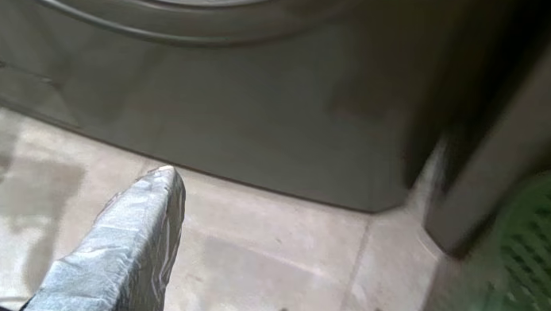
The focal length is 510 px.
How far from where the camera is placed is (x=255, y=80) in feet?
1.722

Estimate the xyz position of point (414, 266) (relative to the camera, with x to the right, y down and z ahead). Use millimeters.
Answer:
(197, 156, 694)

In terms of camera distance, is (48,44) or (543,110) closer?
(543,110)

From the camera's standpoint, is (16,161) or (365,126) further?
(16,161)

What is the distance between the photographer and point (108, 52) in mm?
562

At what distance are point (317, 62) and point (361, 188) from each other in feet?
0.779

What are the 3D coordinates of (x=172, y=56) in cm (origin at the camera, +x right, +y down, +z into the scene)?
(-9.9, -9.6, 53.0)

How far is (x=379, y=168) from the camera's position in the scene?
0.605m

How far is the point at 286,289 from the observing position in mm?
680

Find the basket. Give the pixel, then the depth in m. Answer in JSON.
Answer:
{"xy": [537, 290], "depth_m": 0.573}

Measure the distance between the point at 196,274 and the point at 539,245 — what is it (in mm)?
430

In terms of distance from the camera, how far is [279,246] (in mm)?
709

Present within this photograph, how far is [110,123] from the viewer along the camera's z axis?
0.709 meters

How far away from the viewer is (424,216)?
2.367ft

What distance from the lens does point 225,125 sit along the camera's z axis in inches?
24.35

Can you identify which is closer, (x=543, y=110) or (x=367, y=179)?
(x=543, y=110)

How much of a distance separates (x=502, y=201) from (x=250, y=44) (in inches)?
12.20

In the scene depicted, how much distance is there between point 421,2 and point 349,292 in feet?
1.384
